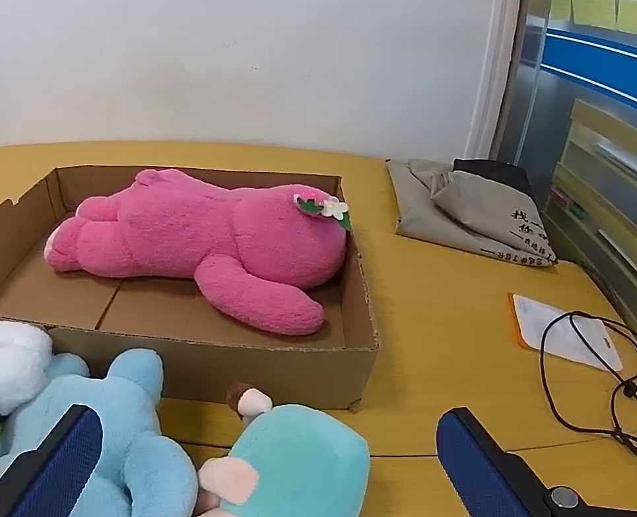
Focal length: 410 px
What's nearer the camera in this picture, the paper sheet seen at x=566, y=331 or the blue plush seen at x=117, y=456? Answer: the blue plush
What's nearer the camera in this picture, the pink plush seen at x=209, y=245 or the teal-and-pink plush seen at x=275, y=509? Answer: the teal-and-pink plush
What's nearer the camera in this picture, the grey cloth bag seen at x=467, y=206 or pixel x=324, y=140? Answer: the grey cloth bag seen at x=467, y=206
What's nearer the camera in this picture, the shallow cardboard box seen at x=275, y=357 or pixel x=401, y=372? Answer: the shallow cardboard box seen at x=275, y=357
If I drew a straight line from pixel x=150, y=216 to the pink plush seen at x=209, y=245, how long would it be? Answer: 7.0 centimeters
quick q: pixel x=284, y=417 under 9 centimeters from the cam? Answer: nope
